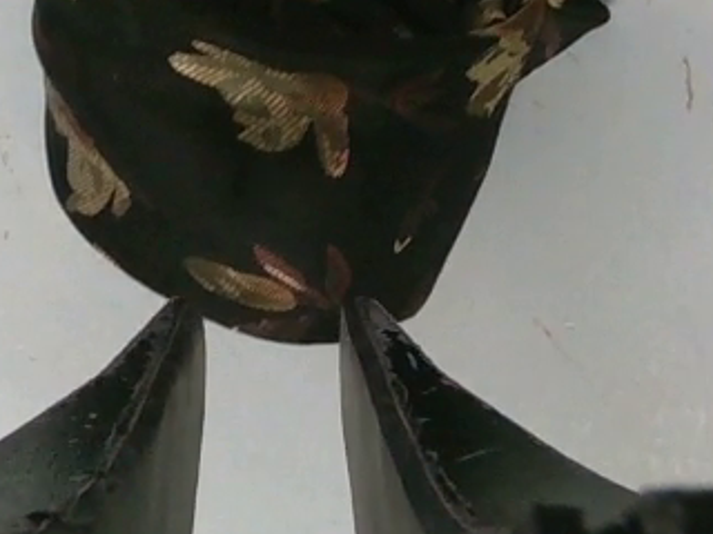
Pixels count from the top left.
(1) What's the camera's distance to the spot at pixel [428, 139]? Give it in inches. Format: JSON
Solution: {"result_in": 6.1}
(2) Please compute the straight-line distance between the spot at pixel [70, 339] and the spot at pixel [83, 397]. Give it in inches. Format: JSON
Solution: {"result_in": 8.4}
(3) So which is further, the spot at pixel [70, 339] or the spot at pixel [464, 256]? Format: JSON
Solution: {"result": "spot at pixel [70, 339]"}
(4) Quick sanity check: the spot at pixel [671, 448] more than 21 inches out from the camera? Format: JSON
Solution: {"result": false}
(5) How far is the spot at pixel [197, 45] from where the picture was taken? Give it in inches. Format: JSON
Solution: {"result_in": 5.6}
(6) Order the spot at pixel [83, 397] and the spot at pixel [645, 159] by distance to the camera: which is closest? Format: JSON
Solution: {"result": "spot at pixel [83, 397]"}
